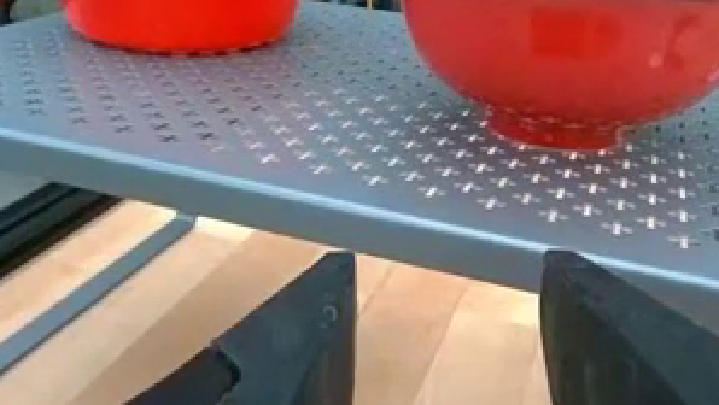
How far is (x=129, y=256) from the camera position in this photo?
468 mm

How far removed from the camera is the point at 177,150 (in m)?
0.229

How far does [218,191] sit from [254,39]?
14.3cm

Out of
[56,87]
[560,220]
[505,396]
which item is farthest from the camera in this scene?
[505,396]

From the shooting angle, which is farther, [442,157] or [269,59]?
[269,59]

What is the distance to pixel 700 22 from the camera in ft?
0.674

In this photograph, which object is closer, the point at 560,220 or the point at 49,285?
the point at 560,220

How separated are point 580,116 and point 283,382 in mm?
185

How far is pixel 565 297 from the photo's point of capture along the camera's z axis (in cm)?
9.4

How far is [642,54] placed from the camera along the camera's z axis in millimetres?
209

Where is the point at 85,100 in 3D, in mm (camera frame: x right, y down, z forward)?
(-93, -35, 267)

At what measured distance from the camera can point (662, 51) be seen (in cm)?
20.9

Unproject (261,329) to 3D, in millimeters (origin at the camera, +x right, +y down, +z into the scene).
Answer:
(-10, 13, 80)

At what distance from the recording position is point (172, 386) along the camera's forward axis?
0.068m

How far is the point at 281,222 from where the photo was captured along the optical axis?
208 mm

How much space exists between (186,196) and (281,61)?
12.4cm

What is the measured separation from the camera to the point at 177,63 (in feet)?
1.028

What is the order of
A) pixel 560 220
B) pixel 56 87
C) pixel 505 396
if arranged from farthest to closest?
1. pixel 505 396
2. pixel 56 87
3. pixel 560 220

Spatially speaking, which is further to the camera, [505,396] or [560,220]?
[505,396]

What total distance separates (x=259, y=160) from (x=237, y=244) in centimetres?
27.5

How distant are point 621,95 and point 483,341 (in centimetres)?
21.4

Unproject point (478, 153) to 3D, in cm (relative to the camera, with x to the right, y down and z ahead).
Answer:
(3.7, -1.5, 23.9)

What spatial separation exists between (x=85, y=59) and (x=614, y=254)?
22.4cm
